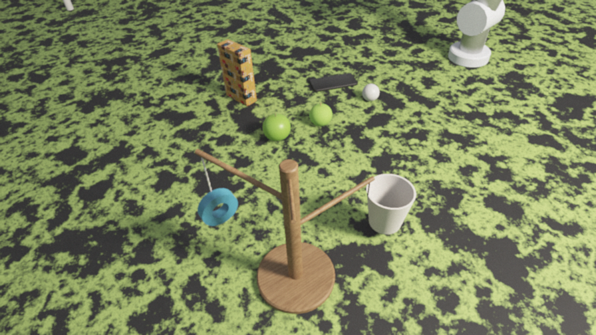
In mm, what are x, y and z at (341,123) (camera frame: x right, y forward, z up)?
(119, 1052, 119)

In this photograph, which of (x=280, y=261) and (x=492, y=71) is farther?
(x=492, y=71)

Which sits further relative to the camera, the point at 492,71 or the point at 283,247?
the point at 492,71

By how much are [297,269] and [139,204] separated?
16.17 inches

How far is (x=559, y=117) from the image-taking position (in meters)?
1.042

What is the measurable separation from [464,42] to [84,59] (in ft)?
4.275

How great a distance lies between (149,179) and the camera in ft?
3.015

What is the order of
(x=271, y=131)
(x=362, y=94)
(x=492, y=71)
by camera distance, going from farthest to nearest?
(x=492, y=71) → (x=362, y=94) → (x=271, y=131)

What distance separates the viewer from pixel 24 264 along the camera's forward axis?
0.756 metres

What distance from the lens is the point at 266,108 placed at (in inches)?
44.04

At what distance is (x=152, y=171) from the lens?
3.081 ft

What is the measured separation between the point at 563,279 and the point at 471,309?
189mm

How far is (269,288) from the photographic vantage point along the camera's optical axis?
27.01 inches

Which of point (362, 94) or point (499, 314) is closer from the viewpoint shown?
point (499, 314)

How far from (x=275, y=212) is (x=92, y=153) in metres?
0.525

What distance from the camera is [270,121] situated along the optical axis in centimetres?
96.7

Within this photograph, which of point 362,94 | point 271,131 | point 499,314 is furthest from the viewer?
point 362,94

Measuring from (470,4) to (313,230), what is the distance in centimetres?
85.5

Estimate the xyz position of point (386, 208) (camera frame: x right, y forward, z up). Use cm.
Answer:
(15.4, 67.3, -7.1)

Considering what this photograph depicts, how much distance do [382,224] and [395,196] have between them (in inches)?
2.76

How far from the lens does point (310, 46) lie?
139.3 cm

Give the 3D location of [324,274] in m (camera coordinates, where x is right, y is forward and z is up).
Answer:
(0.048, 0.704, -0.195)

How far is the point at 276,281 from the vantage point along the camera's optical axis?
0.696 m
